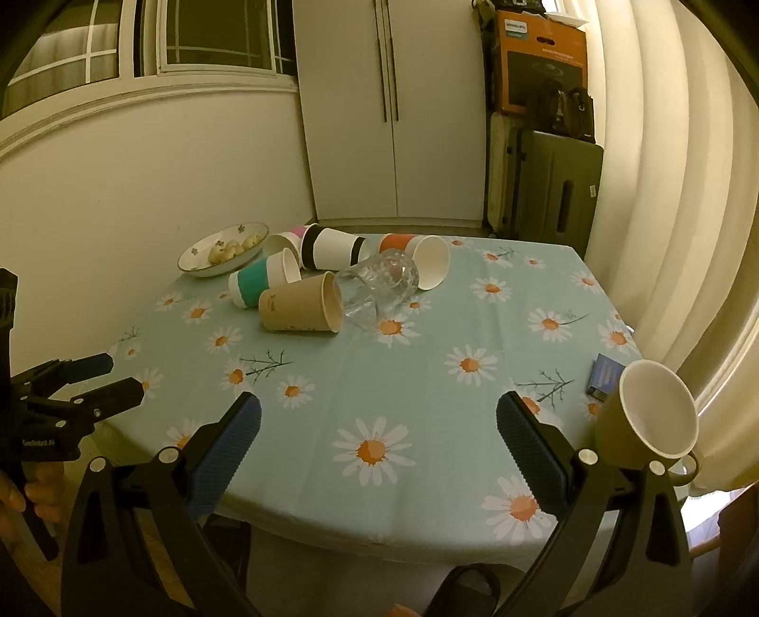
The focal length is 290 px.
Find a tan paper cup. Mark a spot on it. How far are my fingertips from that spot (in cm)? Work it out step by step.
Where the fingertips would meet: pixel (378, 396), depth ≈ 12.9 cm
Tan paper cup: pixel (309, 303), depth ≈ 30.6 cm
Ahead = object depth - fingertip depth = 30.6 - 12.9 = 17.7 cm
Right of the fingertips ≈ -7.2 cm
Down from the fingertips ≈ -5.0 cm
Distance = sqrt(ahead^2 + right^2 + down^2) = sqrt(17.7^2 + (-7.2)^2 + (-5.0)^2) = 19.8 cm
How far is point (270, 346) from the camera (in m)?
0.333
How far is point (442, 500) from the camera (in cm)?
18.2
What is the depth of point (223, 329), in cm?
36.3
